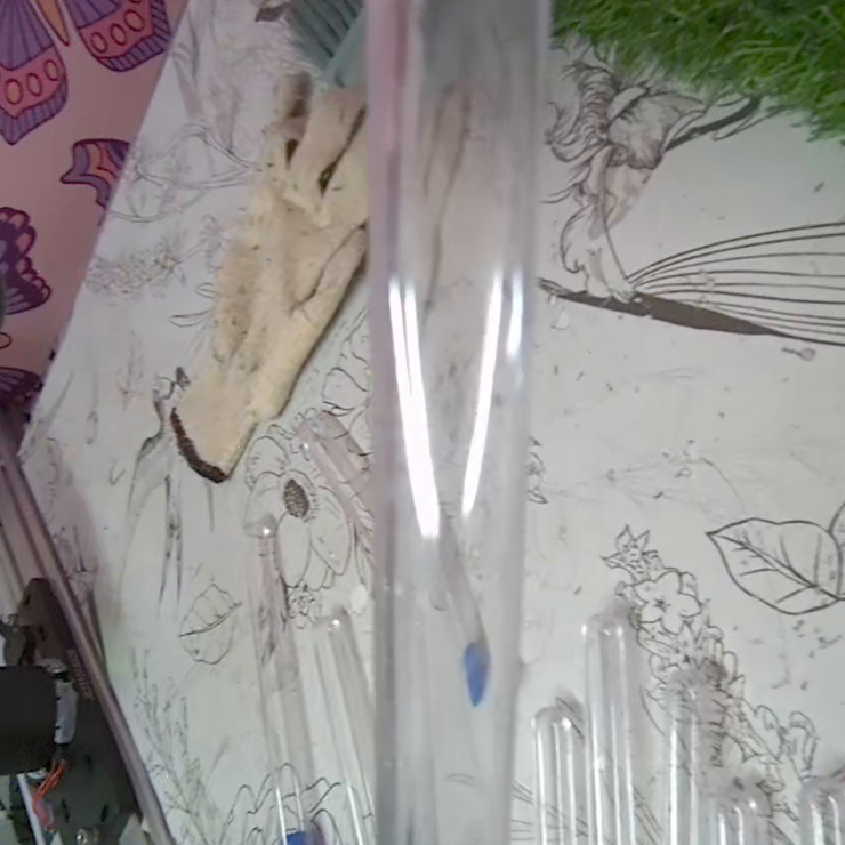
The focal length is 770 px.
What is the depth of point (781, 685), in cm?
22.3
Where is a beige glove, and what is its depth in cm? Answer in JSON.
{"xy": [292, 258], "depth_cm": 38.8}
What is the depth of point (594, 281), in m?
0.28
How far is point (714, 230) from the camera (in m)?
0.26
